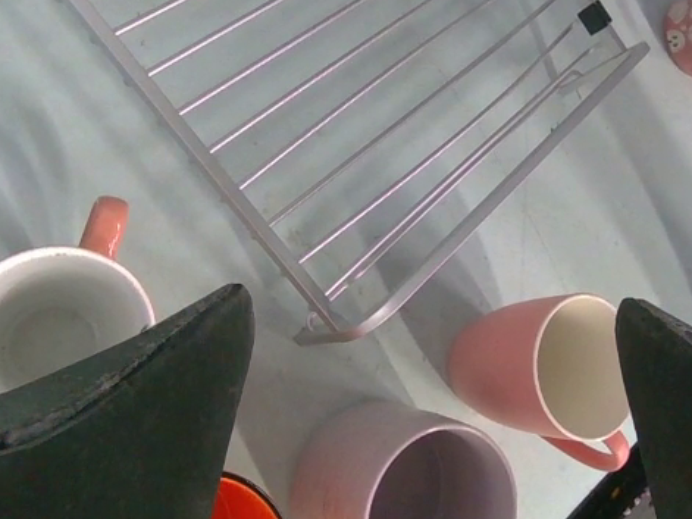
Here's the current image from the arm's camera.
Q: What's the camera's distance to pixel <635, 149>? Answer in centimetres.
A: 52.5 cm.
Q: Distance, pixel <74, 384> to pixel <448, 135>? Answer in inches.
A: 15.0 in.
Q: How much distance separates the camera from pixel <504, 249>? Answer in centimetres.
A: 45.2 cm.
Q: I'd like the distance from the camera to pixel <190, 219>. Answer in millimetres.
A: 366 mm.
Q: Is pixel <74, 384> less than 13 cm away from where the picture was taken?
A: Yes.
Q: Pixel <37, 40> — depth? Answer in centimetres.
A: 34.7 cm.
